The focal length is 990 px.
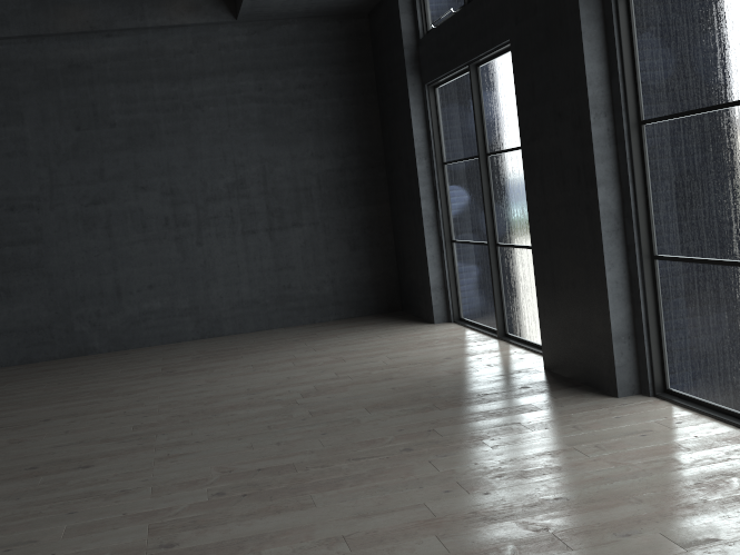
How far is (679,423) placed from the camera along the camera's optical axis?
18.7 feet

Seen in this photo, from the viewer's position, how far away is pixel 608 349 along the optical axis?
6.56 metres

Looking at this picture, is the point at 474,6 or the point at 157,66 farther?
the point at 157,66

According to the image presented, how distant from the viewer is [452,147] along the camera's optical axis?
414 inches

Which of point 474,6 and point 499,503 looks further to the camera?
point 474,6

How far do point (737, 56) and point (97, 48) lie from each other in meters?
8.65

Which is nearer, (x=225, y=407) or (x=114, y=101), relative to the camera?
(x=225, y=407)

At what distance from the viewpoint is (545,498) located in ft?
15.3

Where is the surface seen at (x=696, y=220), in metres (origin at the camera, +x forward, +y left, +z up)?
(5.75, -1.93, 0.34)

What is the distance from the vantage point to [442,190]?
11.0m

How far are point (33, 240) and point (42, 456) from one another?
5528 millimetres

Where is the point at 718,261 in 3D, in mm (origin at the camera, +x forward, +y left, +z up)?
(5546, -1984, 89)

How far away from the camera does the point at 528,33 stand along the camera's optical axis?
7.23 metres

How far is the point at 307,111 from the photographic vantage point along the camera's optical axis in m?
12.4

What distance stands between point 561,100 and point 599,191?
2.60 ft

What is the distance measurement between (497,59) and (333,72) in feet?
13.3

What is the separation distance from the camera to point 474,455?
5555 mm

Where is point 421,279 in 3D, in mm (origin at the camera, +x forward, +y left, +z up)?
(11523, -600, -25)

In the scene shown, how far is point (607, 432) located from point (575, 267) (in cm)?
156

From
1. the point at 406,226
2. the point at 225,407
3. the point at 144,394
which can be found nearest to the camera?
the point at 225,407

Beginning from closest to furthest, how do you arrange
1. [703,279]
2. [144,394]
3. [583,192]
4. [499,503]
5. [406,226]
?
1. [499,503]
2. [703,279]
3. [583,192]
4. [144,394]
5. [406,226]

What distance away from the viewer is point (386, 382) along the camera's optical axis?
806cm

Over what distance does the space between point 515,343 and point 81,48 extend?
21.1ft
